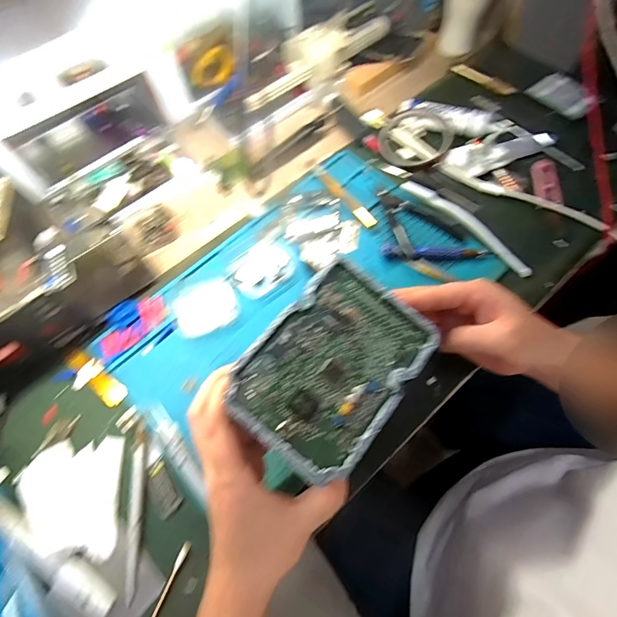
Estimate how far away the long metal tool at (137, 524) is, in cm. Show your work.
Edges: (141, 421), (129, 606)
Real size across the view ≈ 15.7 cm
Size in the image = √((141 - 129)² + (606 - 421)²) = 185 px
Focal length ≈ 350 px
Depth = focal length × real size / size in the image = 350 × 15.7 / 185 = 29.7 cm
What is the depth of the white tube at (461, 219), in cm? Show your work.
Edges: (408, 181), (532, 272)
Real size across the view ≈ 17.3 cm
Size in the image = √((532 - 408)² + (272 - 181)²) = 154 px
Depth = focal length × real size / size in the image = 350 × 17.3 / 154 = 39.3 cm
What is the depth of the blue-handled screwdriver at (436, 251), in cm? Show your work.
Edges: (381, 250), (490, 254)
Real size across the view ≈ 11.7 cm
Size in the image = √((490 - 381)² + (254 - 250)²) = 109 px
Depth = focal length × real size / size in the image = 350 × 11.7 / 109 = 37.6 cm
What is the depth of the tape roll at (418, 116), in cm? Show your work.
Edges: (377, 139), (454, 139)
Real size across the view ≈ 9.7 cm
Size in the image = 454 - 377 = 77 px
Depth = focal length × real size / size in the image = 350 × 9.7 / 77 = 44.1 cm
